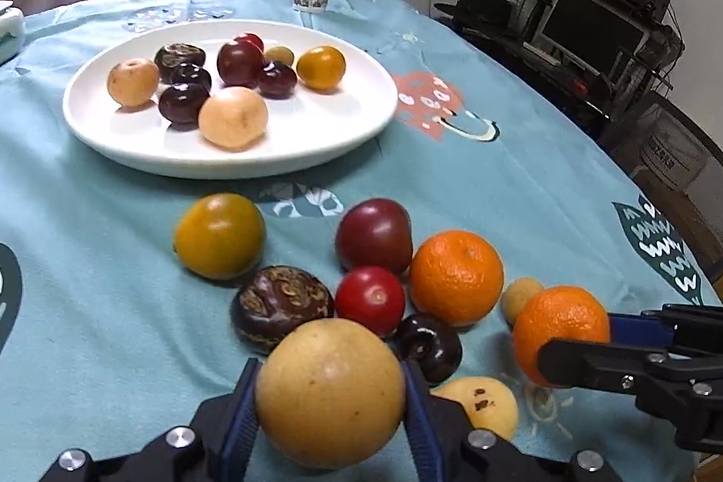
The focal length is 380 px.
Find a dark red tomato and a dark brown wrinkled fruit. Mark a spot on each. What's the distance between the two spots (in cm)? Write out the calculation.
Dark red tomato: at (368, 298), depth: about 14.9 cm
Dark brown wrinkled fruit: at (280, 298), depth: about 14.6 cm
Difference in the image plane: about 3.5 cm
Depth difference = 14.9 - 14.6 = 0.3 cm
Straight-line distance = sqrt(difference in the image plane^2 + depth difference^2) = sqrt(3.5^2 + 0.3^2) = 3.5 cm
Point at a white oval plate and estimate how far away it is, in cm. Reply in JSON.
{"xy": [311, 129], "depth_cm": 25.5}
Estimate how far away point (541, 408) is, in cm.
15.7
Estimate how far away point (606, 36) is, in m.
0.895
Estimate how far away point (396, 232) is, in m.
0.168
